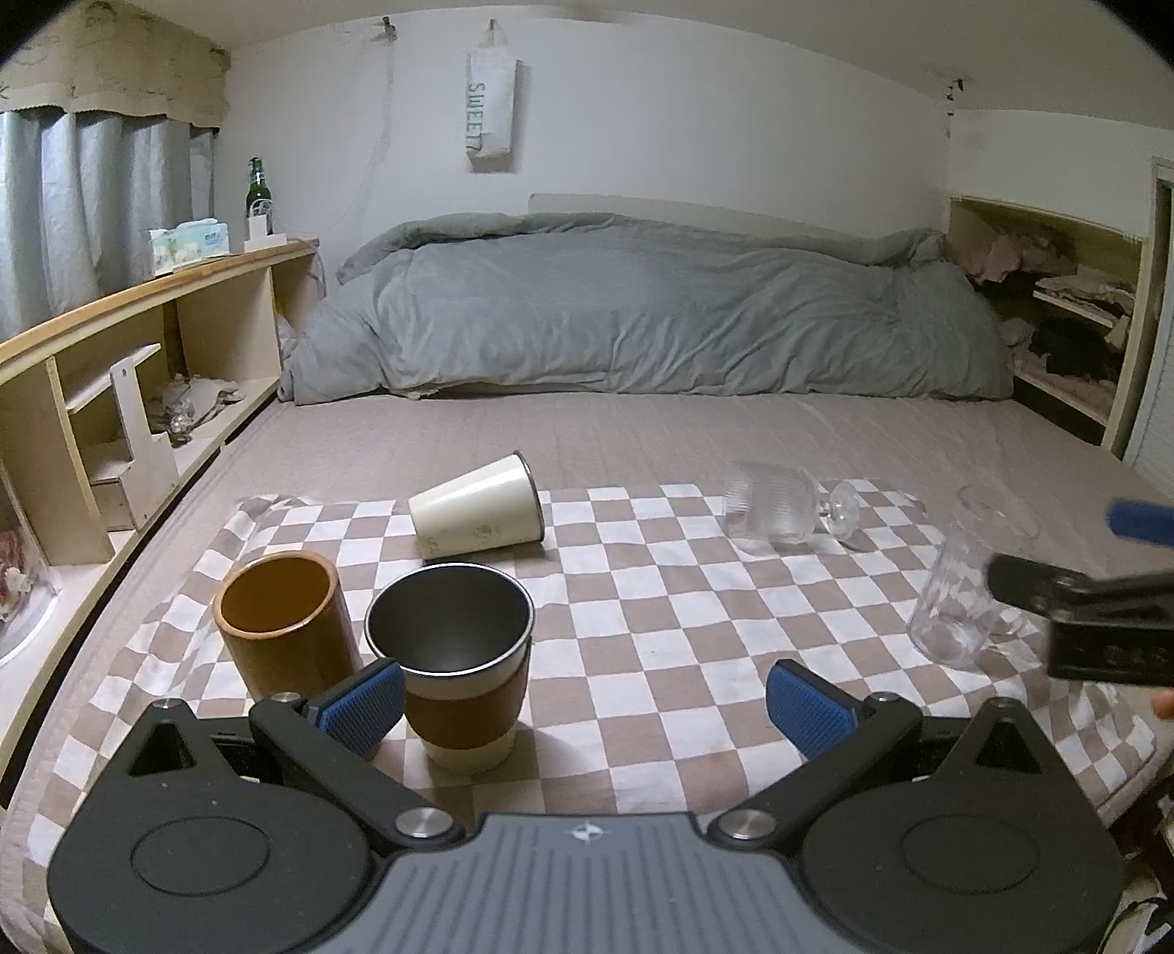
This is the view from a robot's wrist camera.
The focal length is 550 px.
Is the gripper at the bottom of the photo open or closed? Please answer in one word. Open
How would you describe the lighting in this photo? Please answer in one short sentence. The room is lit well enough for the objects to be seen clearly.
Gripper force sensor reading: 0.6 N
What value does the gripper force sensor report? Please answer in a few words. 0.6 N
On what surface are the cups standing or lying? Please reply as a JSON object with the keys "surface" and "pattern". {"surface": "cloth", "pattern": "checkered"}
the cream cup located at (475, 509) how wide
[m] 0.07 metres
